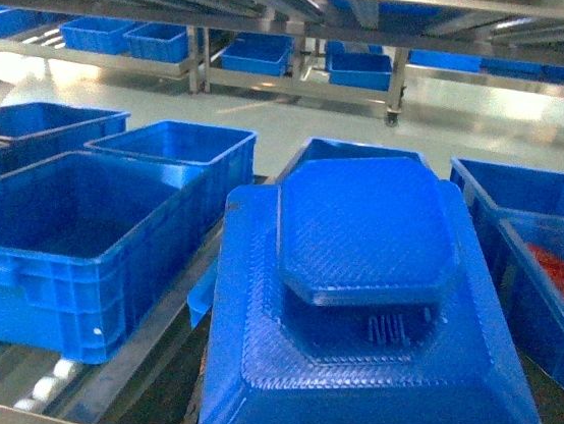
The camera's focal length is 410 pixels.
Prompt: Give me the range from the camera to the surface at <19, 198>.
A: 123.0cm
B: 193.2cm
C: 78.3cm
Response: C

Prompt: Which sits further from the lens, the surface at <196, 340> or the surface at <181, 328>?
A: the surface at <181, 328>
B: the surface at <196, 340>
Response: A

Prompt: How do the surface at <194, 252> and the surface at <237, 191> compare, which is closer to the camera?
A: the surface at <194, 252>
B: the surface at <237, 191>
Response: B

Prompt: Is the separation between the surface at <281, 329> and the camera under 8.2cm?
A: Yes
B: No
Response: A

Prompt: Could you estimate how far the surface at <337, 189> is from the camera?
A: 10.7cm
B: 7.0cm
Response: B

